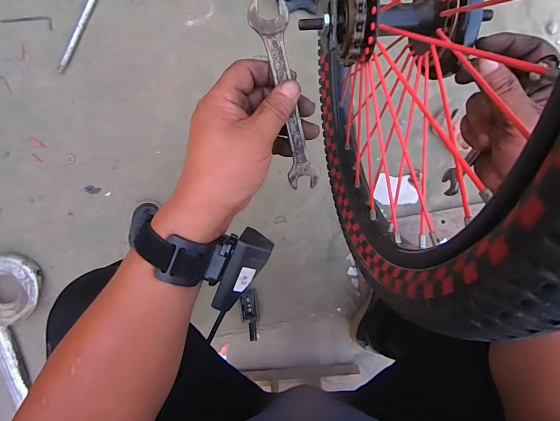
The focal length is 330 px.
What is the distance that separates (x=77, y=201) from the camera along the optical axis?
29.87 inches

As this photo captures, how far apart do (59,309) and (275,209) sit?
0.50 metres

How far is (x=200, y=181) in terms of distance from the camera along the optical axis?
23.8 centimetres

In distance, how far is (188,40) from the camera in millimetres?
725

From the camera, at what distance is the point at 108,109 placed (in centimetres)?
73.2

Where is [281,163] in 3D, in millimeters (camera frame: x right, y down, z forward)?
(3, -111, 750)

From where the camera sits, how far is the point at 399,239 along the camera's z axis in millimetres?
300

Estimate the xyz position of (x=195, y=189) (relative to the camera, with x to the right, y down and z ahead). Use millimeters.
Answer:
(-63, -16, 241)

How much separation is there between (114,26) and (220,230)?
0.67 metres

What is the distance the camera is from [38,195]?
0.74 m

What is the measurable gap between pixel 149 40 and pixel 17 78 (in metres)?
0.31

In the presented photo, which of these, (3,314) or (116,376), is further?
(3,314)

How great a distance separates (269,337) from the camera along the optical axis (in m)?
0.81

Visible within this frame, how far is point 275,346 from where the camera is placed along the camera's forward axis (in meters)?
0.82

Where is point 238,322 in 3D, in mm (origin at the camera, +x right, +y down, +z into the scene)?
(-104, 272, 810)

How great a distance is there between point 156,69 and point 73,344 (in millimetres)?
658

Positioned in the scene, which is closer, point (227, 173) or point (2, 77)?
point (227, 173)

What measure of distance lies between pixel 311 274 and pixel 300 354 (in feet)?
0.68

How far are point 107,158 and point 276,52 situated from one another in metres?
0.64

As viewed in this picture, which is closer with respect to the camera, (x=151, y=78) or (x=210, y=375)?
(x=210, y=375)

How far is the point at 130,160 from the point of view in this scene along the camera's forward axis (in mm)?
759

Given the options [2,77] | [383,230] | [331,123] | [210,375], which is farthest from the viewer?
[2,77]

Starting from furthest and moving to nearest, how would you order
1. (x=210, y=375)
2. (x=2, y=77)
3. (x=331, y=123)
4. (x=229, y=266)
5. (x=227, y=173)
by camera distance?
(x=2, y=77)
(x=331, y=123)
(x=210, y=375)
(x=229, y=266)
(x=227, y=173)
